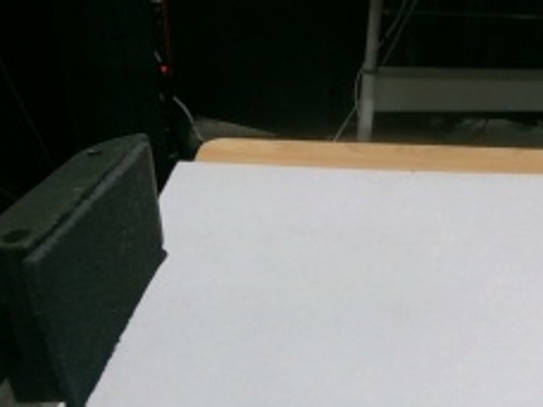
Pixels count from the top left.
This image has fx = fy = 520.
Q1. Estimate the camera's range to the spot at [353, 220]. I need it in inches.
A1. 15.0 inches

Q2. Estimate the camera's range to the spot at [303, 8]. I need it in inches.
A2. 67.5 inches

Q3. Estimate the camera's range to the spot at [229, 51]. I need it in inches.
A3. 74.0 inches

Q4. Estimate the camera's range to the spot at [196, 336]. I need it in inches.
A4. 11.2 inches

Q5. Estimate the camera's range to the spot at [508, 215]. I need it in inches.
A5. 15.1 inches

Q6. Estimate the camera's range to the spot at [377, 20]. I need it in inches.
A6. 63.5 inches

